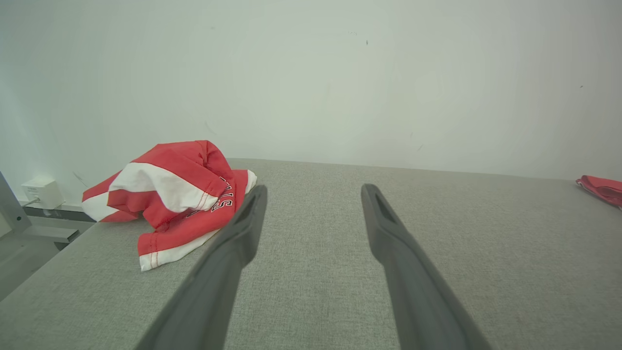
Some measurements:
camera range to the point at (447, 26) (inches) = 20.3
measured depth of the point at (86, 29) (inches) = 21.2
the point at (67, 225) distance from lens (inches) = 27.9
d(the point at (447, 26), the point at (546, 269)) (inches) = 20.9
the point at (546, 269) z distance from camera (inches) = 9.8
